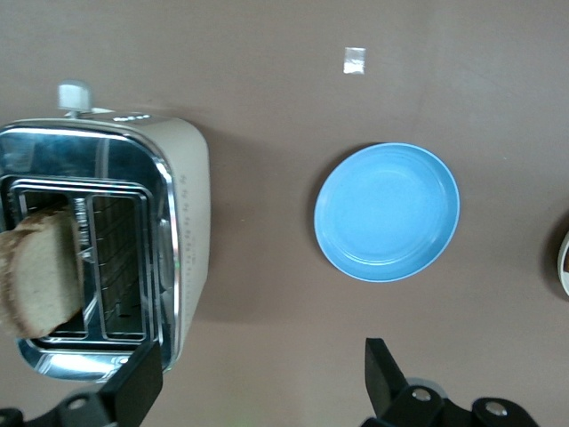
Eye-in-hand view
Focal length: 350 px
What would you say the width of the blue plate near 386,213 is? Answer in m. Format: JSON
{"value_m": 0.198}

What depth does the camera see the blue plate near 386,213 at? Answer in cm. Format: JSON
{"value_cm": 48.0}

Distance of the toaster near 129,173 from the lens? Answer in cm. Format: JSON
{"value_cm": 26.8}

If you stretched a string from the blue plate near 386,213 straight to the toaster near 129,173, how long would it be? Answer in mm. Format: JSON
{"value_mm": 338}

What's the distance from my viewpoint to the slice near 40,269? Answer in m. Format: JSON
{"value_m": 0.272}

